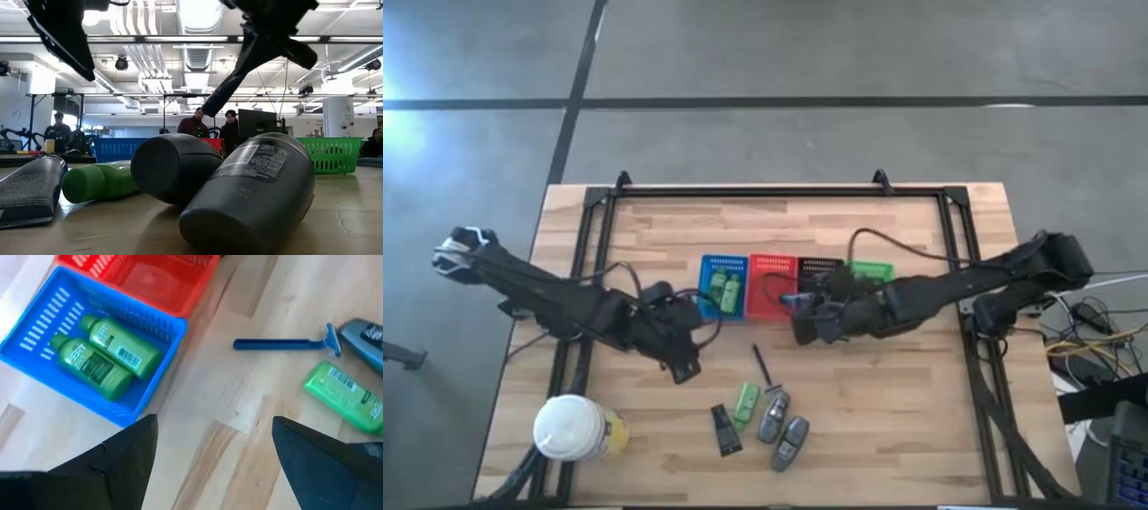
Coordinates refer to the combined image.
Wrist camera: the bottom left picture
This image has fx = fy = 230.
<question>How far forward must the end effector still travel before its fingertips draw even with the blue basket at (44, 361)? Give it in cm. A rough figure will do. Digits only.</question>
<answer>15</answer>
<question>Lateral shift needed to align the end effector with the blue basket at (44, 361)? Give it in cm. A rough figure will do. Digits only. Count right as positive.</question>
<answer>-18</answer>
